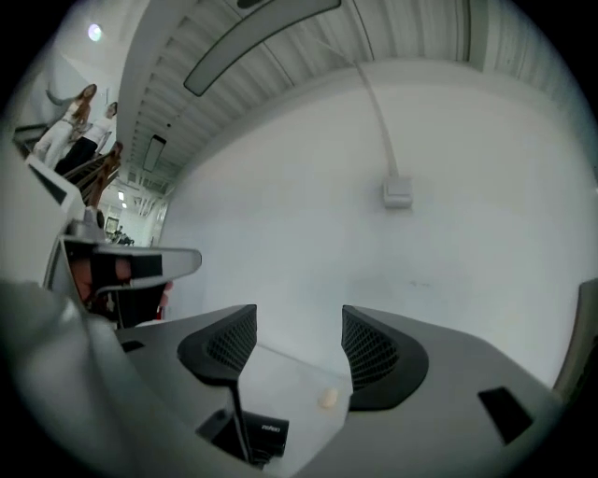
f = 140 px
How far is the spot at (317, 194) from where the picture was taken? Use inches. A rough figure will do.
Around 21 in.
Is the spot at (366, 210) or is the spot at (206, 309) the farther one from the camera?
The spot at (206, 309).
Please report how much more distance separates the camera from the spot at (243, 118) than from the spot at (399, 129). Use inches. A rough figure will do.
Around 29 in.
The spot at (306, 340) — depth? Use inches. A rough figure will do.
Around 16 in.
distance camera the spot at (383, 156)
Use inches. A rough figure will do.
Around 17 in.
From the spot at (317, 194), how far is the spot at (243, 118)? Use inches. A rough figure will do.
Around 55 in.
